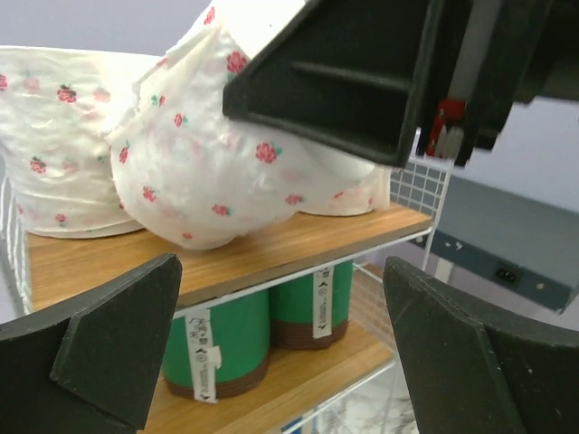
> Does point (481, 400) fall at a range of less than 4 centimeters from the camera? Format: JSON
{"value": false}
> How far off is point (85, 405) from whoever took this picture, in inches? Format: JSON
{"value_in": 3.2}
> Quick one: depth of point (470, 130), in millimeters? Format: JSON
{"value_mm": 99}
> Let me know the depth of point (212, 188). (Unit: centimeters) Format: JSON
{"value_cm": 17.0}
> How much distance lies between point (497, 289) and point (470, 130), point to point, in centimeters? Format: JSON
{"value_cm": 80.5}
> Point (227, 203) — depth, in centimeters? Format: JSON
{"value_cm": 17.6}
